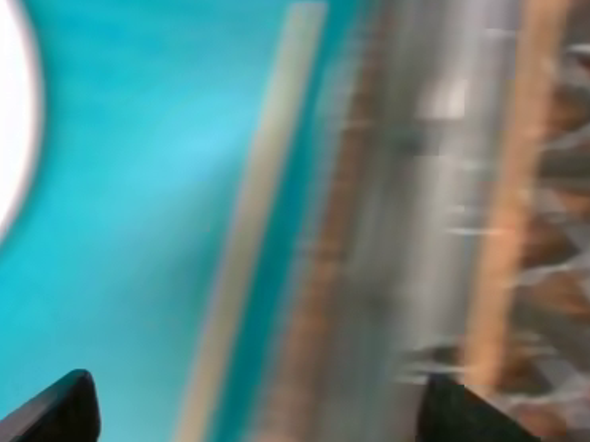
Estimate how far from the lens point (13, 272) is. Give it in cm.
21.5 centimeters
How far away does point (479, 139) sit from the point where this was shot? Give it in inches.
8.5 inches
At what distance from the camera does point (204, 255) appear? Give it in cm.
21.9 centimeters
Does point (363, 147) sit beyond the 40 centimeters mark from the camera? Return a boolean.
false
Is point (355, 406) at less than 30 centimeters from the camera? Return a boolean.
true
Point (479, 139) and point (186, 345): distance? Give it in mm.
151 millimeters
